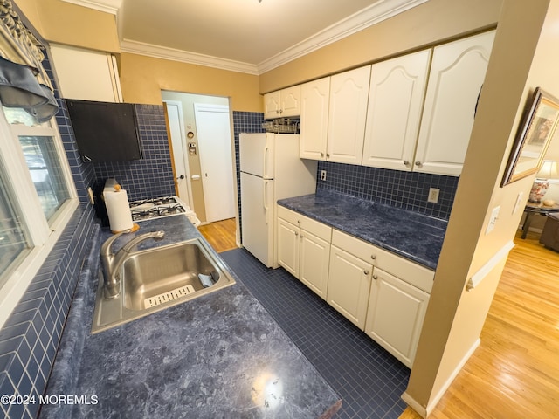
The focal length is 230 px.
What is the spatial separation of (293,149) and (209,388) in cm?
222

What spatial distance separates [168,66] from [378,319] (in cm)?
297

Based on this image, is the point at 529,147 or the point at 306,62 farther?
the point at 306,62

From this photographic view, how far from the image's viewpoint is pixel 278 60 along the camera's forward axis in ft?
8.08

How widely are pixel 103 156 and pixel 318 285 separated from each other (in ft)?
6.64

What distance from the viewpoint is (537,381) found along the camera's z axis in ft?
4.94

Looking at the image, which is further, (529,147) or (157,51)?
(157,51)

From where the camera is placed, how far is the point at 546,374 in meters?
1.55

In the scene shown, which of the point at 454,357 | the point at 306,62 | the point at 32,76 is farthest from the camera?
the point at 306,62

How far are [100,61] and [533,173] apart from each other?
2.78 m

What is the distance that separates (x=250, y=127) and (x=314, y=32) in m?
1.29

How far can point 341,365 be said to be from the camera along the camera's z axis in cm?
160

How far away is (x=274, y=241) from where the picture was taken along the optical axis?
2.67 metres

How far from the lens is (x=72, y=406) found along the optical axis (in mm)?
580

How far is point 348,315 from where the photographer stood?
74.0 inches

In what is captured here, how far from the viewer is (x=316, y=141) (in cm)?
229

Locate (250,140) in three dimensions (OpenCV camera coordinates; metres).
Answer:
(-0.32, -0.76, 2.50)

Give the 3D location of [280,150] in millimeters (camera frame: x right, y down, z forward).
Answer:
(14, -619, 2393)

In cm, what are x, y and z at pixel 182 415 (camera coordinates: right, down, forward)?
(-24, 51, 57)

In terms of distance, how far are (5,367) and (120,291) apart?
2.02 feet

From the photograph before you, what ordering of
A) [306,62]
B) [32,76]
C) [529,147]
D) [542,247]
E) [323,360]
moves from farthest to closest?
[542,247], [306,62], [323,360], [529,147], [32,76]

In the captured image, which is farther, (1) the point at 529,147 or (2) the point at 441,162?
(2) the point at 441,162

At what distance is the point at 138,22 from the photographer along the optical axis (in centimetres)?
173
